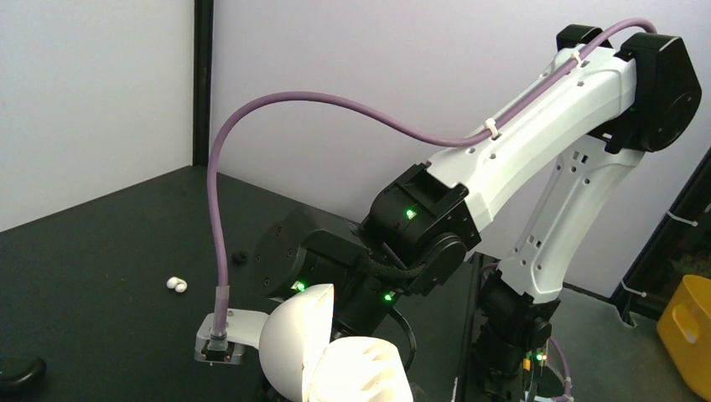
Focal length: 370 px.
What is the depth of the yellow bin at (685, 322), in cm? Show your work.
Real span ~ 16.8 cm
Edge pixels: (684, 276), (684, 380)
Span in the image = 380 - 276 = 104 px
Distance = focal length * real span / span in the image = 370 * 16.8 / 104 = 59.8 cm
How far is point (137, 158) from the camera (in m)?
0.78
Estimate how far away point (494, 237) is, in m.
0.78
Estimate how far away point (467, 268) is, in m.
0.75
